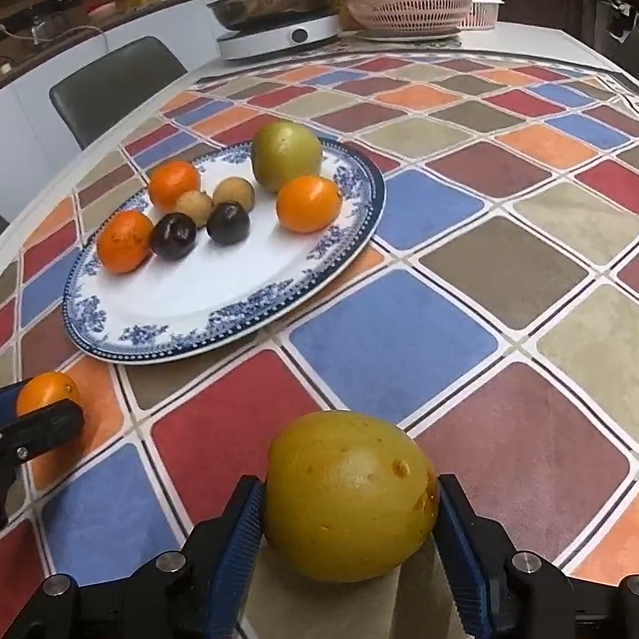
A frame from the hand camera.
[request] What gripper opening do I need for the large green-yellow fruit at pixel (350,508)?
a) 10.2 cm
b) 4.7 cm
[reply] b) 4.7 cm
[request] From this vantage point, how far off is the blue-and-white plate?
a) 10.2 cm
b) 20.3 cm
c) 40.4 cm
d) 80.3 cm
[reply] b) 20.3 cm
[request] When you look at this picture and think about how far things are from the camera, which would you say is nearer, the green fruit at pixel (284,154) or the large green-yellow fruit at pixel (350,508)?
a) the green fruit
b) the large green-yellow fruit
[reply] b) the large green-yellow fruit
